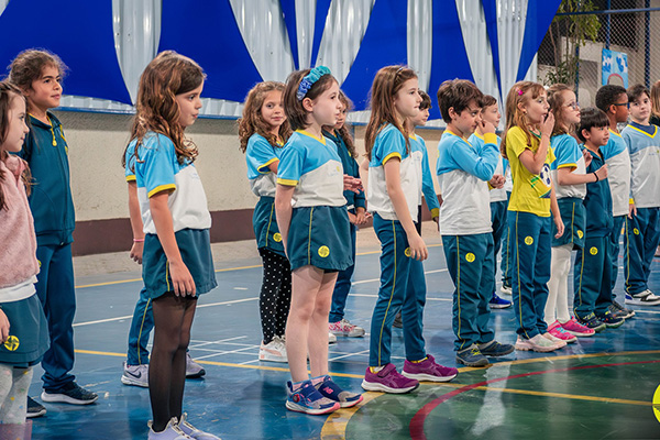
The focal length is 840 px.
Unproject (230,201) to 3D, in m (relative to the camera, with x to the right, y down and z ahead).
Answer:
(-1.42, -0.26, 12.02)

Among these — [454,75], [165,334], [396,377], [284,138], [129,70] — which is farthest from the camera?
[454,75]

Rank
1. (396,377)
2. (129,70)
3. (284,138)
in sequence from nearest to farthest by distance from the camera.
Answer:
(396,377) < (284,138) < (129,70)

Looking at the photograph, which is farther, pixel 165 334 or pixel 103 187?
pixel 103 187

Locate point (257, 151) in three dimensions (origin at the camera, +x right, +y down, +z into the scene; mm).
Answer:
(-441, -421, 5160)

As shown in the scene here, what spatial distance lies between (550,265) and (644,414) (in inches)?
66.9

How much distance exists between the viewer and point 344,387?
14.8ft

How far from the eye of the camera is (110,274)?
367 inches

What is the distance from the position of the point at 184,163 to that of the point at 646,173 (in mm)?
4790

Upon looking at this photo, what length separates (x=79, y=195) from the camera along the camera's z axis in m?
10.1

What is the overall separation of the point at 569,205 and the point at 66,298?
3418 millimetres

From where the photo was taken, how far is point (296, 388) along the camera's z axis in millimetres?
4082

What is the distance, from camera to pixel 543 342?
17.3 feet

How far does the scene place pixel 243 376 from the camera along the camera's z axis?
4.80 meters

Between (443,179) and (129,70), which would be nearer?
(443,179)

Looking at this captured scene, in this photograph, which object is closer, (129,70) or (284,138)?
(284,138)

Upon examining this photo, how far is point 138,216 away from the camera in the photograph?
4.41 m

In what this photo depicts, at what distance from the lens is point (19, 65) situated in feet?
13.1

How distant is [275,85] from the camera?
17.1ft

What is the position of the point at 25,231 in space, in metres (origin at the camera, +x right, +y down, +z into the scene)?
(-1.05, 0.04, 2.91)

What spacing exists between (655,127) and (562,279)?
2.12 metres

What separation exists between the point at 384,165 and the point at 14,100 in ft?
6.49

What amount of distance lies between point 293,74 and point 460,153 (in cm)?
121
